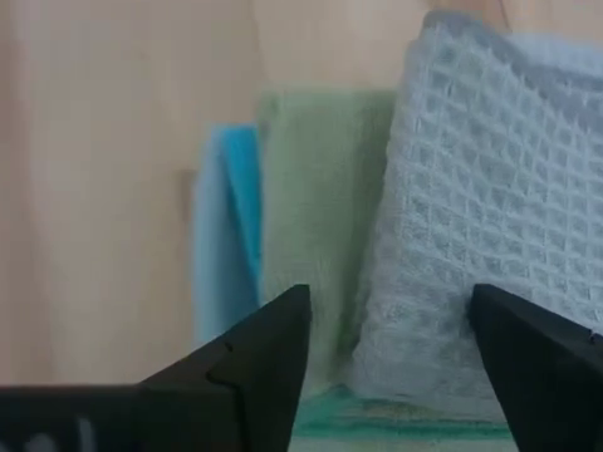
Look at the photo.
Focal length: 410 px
For a straight-on approach to the bright blue towel at (224, 201), shift the end effector 0.05 meters to the left and 0.02 meters up.
The estimated depth of the bright blue towel at (224, 201) from the camera is 0.14 meters.
